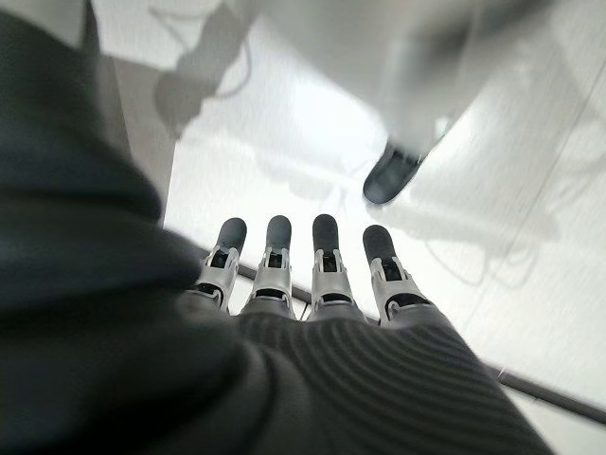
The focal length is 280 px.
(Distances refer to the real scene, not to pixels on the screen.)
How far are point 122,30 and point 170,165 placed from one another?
0.291 metres

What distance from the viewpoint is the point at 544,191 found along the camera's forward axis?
43.2 centimetres

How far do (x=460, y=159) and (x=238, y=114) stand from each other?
0.403m

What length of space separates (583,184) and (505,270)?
0.169 metres

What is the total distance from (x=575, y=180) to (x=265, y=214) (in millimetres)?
506

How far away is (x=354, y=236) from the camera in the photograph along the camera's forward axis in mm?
540

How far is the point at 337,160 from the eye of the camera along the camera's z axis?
517 millimetres

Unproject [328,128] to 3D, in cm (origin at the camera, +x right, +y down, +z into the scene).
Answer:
(8.9, -18.2, 50.7)

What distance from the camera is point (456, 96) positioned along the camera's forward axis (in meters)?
0.436

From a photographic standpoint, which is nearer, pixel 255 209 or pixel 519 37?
pixel 519 37

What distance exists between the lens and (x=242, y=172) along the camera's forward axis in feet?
1.907

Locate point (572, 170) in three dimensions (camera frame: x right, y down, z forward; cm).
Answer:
(44.1, -8.9, 41.4)

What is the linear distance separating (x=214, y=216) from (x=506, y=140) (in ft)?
1.776

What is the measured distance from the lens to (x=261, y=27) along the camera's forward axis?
496 mm

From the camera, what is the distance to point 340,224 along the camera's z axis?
1.783ft

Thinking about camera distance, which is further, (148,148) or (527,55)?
(148,148)

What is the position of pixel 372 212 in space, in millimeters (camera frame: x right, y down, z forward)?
(174, -31, 521)

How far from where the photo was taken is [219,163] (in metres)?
0.594

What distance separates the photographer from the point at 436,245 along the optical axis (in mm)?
503

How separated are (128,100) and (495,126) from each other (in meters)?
0.710

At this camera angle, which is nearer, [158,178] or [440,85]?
[440,85]
